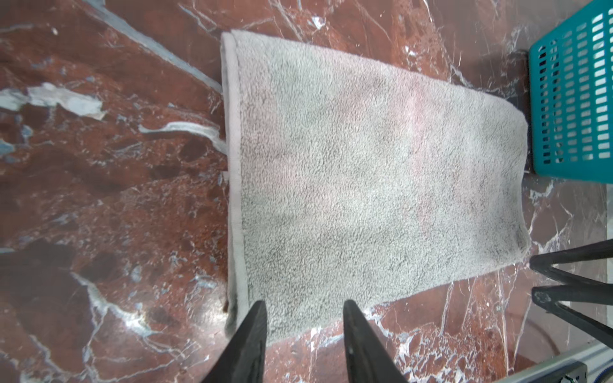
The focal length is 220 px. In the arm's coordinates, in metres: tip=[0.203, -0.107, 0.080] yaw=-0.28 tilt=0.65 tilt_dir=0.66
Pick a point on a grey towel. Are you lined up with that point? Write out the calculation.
Grey towel: pixel (365, 165)
Spot straight below the gripper: (267, 273)
Error right in the image ≈ 0.081 m
Error up in the image ≈ 0.073 m
Image right, in the arm's axes = (cos(yaw), sin(yaw)) = (cos(-0.28), sin(-0.28)) = (0.961, -0.276)
Image up, in the arm's axes = (-sin(yaw), cos(yaw)) = (0.276, 0.961)
Move = error right × image right + error up × image up = 0.081 × (0.961, -0.276) + 0.073 × (0.276, 0.961) = (0.098, 0.048) m
New position = tip + move = (0.203, -0.107) + (0.098, 0.048) = (0.301, -0.059) m
Length of the move = √(0.098² + 0.048²) = 0.109 m
Lined up (within 0.02 m)? 0.109 ≥ 0.02, so no
